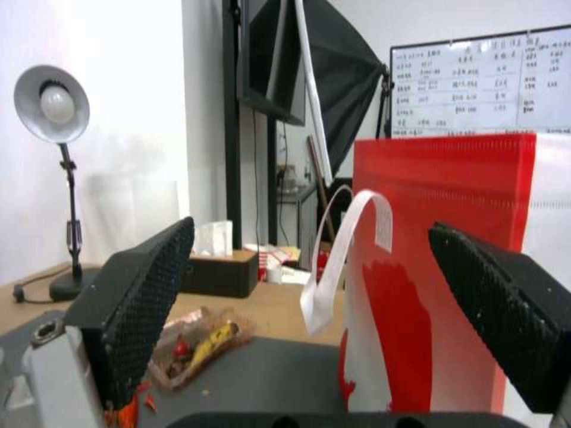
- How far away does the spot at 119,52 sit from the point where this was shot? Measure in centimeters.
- 86.3 centimeters.
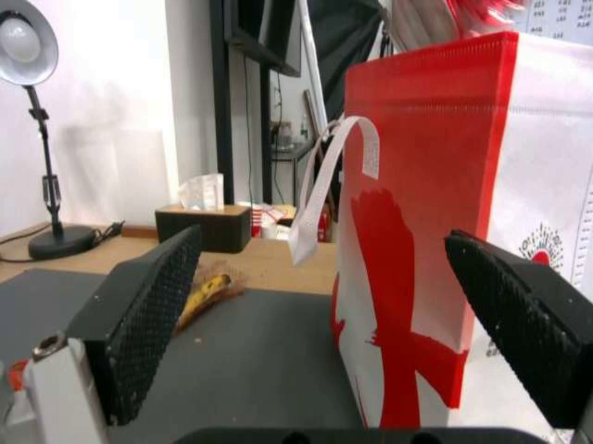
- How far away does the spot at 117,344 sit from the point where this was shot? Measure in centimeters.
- 7.2 centimeters.
